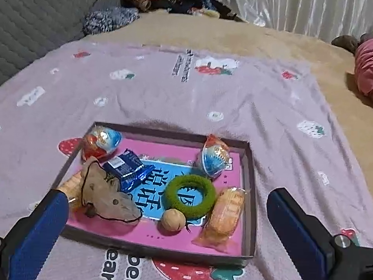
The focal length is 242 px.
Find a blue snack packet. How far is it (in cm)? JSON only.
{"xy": [128, 167], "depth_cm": 37.5}
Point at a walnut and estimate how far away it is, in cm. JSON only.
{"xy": [173, 220], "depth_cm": 30.0}
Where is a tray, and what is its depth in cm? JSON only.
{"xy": [250, 200], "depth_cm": 34.0}
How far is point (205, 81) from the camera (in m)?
0.66
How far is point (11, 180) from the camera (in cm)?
35.3
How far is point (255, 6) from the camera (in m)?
2.11
